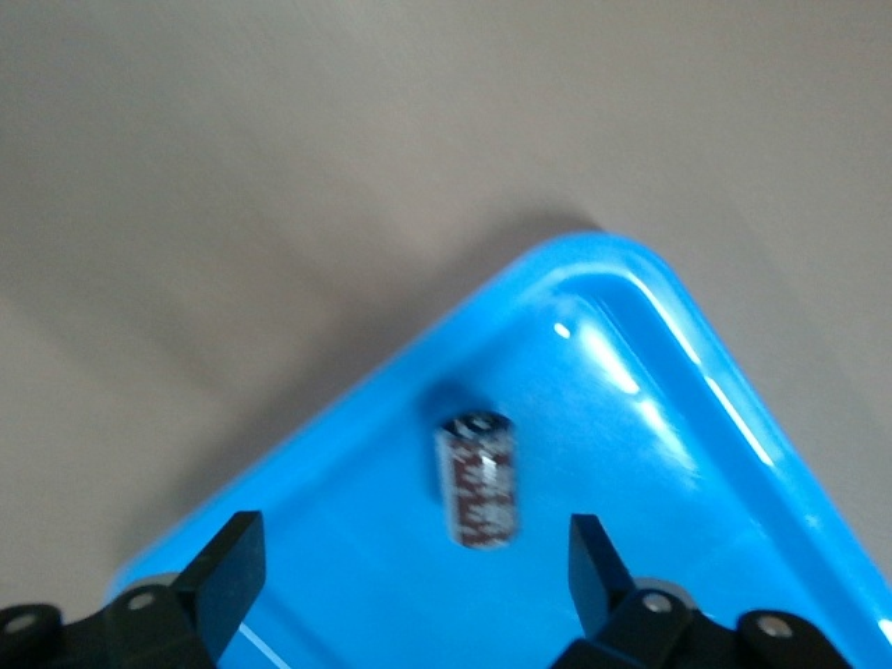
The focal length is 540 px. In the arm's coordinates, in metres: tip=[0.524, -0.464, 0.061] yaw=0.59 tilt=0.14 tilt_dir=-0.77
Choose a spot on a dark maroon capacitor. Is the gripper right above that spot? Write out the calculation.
Dark maroon capacitor: pixel (478, 481)
Spot straight below the gripper: (421, 453)
Error right in the image ≈ 0.022 m
Error up in the image ≈ 0.001 m
Image right, in the arm's axes = (cos(yaw), sin(yaw)) = (cos(0.59), sin(0.59)) = (0.831, 0.556)
Image up, in the arm's axes = (-sin(yaw), cos(yaw)) = (-0.556, 0.831)
Move = error right * image right + error up * image up = 0.022 * (0.831, 0.556) + 0.001 * (-0.556, 0.831) = (0.018, 0.013) m
Goal = tip + move = (0.524, -0.464) + (0.018, 0.013) = (0.542, -0.451) m
Length of the move = sqrt(0.018^2 + 0.013^2) = 0.022 m
Lined up (within 0.02 m)? 0.022 >= 0.02, so no
